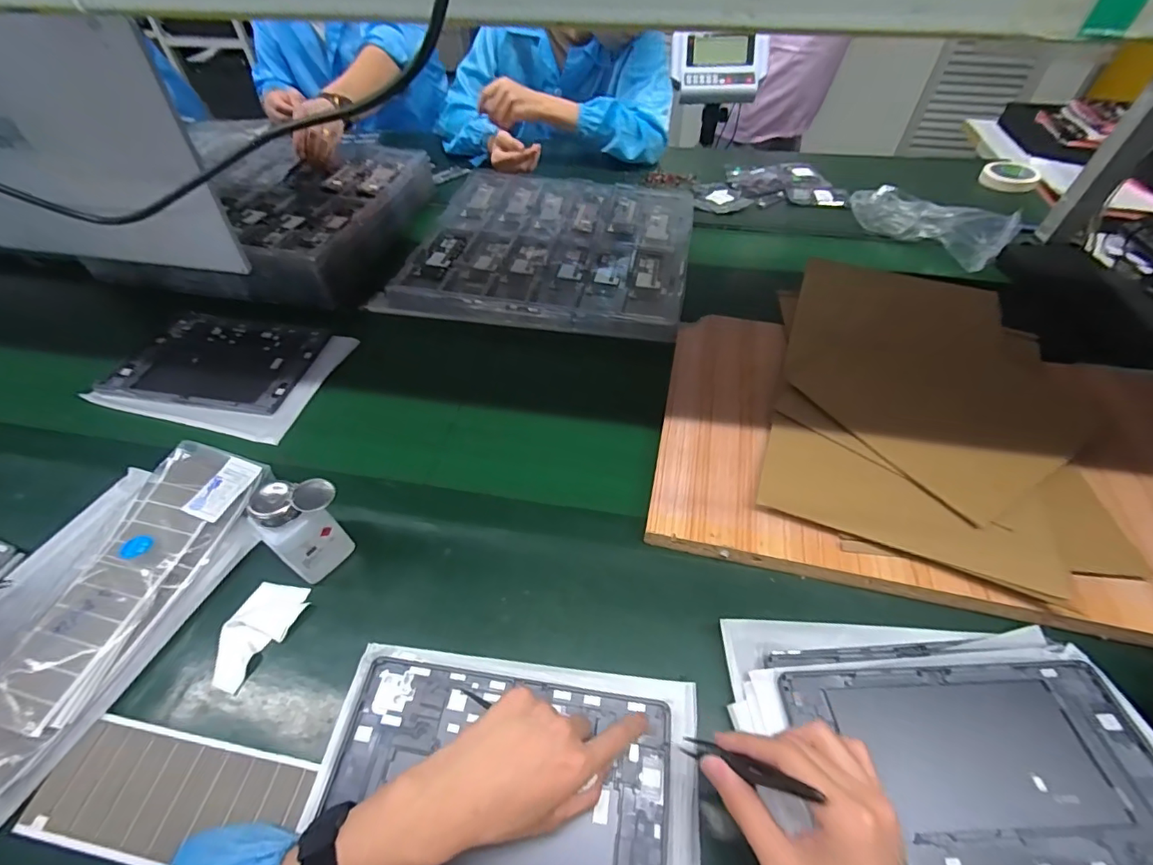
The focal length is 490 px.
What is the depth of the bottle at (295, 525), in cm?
45.5
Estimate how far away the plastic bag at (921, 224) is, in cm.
89.2
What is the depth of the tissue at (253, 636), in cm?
44.7
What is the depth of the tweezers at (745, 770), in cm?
29.8
